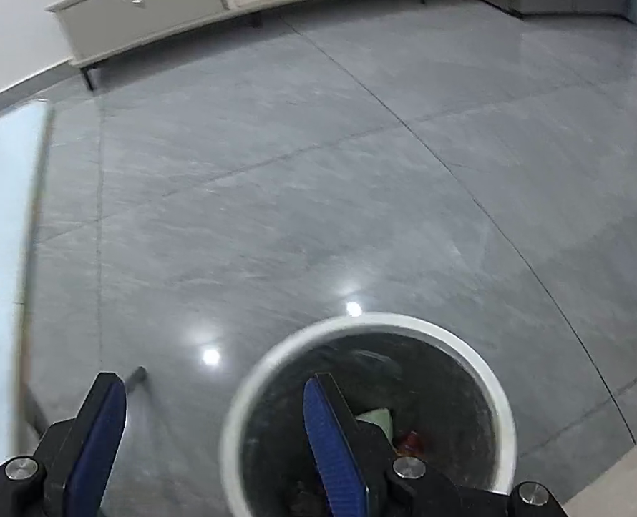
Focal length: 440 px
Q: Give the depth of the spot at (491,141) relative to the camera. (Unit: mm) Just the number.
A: 1043
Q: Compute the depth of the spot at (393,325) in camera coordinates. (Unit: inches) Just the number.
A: 16.5
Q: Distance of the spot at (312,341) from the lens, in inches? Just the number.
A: 16.4
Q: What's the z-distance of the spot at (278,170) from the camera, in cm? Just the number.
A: 101.7
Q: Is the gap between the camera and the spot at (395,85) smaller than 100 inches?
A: Yep.
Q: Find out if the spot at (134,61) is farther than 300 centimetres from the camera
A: Nope.
